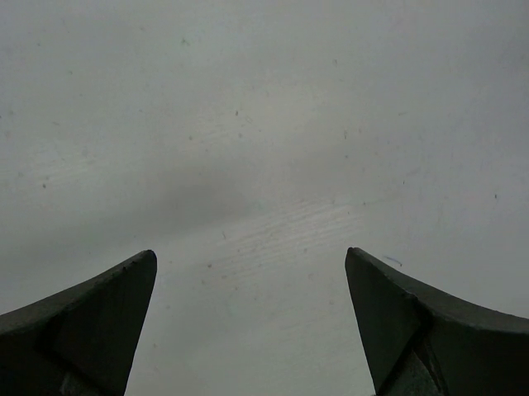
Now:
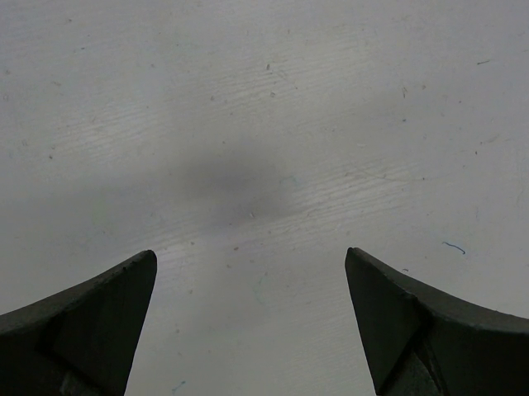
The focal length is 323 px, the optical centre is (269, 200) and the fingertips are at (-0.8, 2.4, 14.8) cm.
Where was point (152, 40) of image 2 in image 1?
[142, 90]
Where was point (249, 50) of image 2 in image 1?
[221, 100]
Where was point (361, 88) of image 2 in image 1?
[311, 131]
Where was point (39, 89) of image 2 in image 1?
[38, 128]
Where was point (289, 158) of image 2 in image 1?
[255, 187]
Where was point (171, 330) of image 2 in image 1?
[149, 345]
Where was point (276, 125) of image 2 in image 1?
[243, 160]
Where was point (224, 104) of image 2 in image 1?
[200, 142]
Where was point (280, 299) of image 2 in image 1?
[249, 312]
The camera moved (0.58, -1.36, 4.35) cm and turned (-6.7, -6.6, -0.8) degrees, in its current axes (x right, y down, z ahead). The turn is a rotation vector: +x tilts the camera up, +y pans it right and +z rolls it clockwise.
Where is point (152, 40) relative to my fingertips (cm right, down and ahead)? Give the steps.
Match in image 1: (142, 90)
Lens distortion: small
With the camera's turn undone = (142, 90) rotated by (6.7, 6.6, 0.8) degrees = (180, 50)
Disparity in x = 180 - 152 = 28 px
Pixels from centre = 180 - 269 = -89 px
Depth = (focal length × move right - pixels from centre × move ahead) / disparity = (323 × 0.58 - (-89) × 4.35) / 28 = (187.34 - (-387.15)) / 28 = 574.49 / 28 = 20.5 cm
Right of the camera ≈ -7.5 cm
Down from the camera ≈ -10.3 cm
Offset = (right, down, depth) - fingertips = (-7.5, -10.3, 20.5) - (-0.8, 2.4, 14.8) = (-6.7, -12.7, 5.7) cm
Is that point where the fingertips would close? no
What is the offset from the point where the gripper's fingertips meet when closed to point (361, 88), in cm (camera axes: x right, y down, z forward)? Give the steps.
Match in image 1: (311, 131)
Lens distortion: small
With the camera's turn undone = (311, 131) rotated by (6.7, 6.6, 0.8) degrees = (353, 89)
Disparity in x = 353 - 361 = -8 px, too small to triangulate
Estimated depth ≈ 23.0 cm
Right of the camera = (x - centre x) × depth / focal length = (361 - 269) × 23.0 / 323 = 6.6 cm
Down from the camera = (y - centre y) × depth / focal length = (88 - 200) × 23.0 / 323 = -8.0 cm
Offset = (right, down, depth) - fingertips = (6.6, -8.0, 23.0) - (-0.8, 2.4, 14.8) = (7.4, -10.4, 8.2) cm
Is that point where the fingertips would close? no
